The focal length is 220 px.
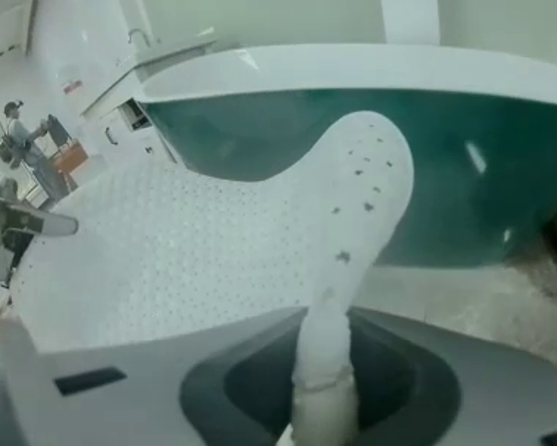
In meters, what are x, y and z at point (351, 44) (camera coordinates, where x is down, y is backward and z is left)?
(-0.675, -0.652, -0.251)

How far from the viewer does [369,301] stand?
59.5cm

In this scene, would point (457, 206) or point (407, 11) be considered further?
point (407, 11)

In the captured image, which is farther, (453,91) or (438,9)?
(438,9)

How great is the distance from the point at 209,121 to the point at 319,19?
2.937ft

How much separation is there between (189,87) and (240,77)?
0.755 feet

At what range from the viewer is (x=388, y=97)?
0.781ft

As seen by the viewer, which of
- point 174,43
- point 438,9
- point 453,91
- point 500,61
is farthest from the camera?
point 174,43

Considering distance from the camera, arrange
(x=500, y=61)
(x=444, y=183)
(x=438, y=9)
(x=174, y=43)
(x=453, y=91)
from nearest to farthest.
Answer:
(x=453, y=91)
(x=444, y=183)
(x=500, y=61)
(x=438, y=9)
(x=174, y=43)

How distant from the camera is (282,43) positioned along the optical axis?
37.28 inches

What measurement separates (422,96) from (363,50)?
2.128 ft

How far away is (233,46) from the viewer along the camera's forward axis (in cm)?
107.9

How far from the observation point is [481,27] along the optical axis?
1.474ft

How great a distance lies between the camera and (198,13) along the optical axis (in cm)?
100.6

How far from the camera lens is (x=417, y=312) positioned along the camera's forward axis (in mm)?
512

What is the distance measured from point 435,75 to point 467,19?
0.381 m

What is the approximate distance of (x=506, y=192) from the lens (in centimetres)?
26.6

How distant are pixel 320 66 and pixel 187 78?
51.1 centimetres

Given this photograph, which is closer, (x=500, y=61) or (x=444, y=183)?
(x=444, y=183)

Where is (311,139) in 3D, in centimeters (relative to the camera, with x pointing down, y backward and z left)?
(-13.7, -34.3, -5.1)

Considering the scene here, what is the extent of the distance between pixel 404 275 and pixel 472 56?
76.3 centimetres

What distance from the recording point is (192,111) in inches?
15.23

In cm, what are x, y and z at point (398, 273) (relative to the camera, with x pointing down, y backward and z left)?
(16.1, -60.9, -35.7)
